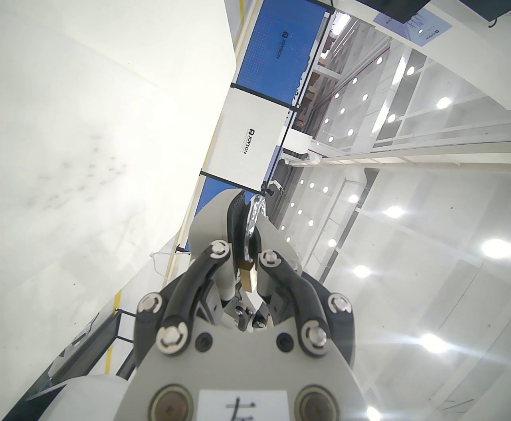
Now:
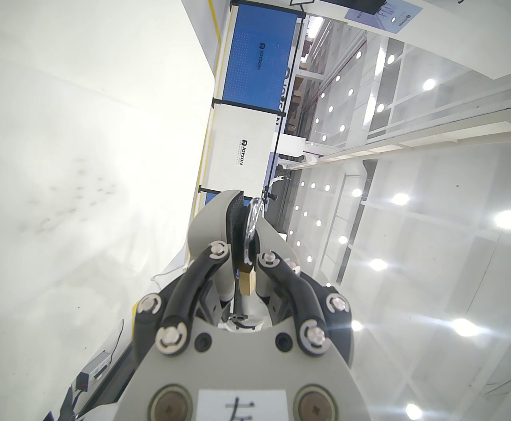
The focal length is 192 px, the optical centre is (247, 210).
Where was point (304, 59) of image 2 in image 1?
[324, 55]
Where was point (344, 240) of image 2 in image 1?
[333, 243]
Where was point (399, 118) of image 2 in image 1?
[407, 131]
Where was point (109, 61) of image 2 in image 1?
[139, 34]
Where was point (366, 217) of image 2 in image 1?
[358, 224]
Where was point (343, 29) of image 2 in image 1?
[369, 32]
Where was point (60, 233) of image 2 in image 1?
[66, 210]
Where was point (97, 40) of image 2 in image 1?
[130, 10]
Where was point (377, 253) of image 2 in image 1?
[363, 260]
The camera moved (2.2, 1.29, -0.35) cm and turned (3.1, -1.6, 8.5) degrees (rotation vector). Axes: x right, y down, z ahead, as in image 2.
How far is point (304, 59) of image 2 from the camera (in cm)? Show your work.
Same point in image 1: (324, 55)
Lens distortion: too large to triangulate
Depth by eye ≈ 611.2 cm
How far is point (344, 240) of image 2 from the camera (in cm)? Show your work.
Same point in image 1: (333, 243)
Lens distortion: small
Corrected for the turn = (333, 243) rotated by (-3.1, 1.6, -8.5) degrees = (345, 240)
Shift in x = 345 - 344 = 1 px, too small to triangulate
Depth by eye ≈ 547.9 cm
